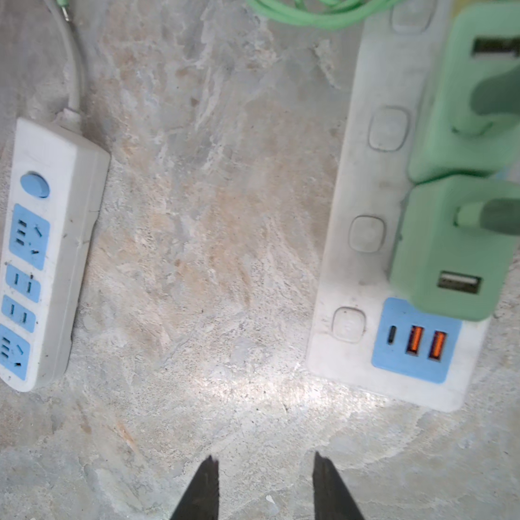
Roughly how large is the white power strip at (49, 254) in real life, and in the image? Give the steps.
True size ≈ 18.3 cm
Edge pixels: (34, 388), (64, 129)
Size in pixels = √((64 − 34)² + (388 − 129)²) = 261 px
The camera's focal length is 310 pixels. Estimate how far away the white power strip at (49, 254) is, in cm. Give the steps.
Distance from the camera = focal length × true size / size in pixels = 310 × 18.3 / 261 = 21.7 cm
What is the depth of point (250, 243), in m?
0.202
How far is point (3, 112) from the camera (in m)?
0.245
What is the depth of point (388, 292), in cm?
15.2
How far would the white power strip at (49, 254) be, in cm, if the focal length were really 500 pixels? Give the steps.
Distance from the camera = focal length × true size / size in pixels = 500 × 18.3 / 261 = 35.1 cm
